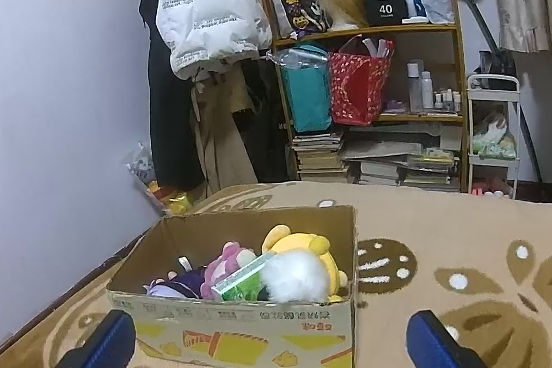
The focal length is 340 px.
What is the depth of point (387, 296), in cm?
38.3
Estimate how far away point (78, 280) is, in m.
1.204
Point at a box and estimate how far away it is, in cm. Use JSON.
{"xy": [261, 336], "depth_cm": 28.7}
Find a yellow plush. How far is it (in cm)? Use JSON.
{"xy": [279, 240], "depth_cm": 37.6}
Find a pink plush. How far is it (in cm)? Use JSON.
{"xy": [234, 258], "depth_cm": 35.6}
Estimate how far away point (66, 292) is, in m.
1.154
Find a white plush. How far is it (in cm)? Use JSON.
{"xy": [294, 275], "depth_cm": 25.8}
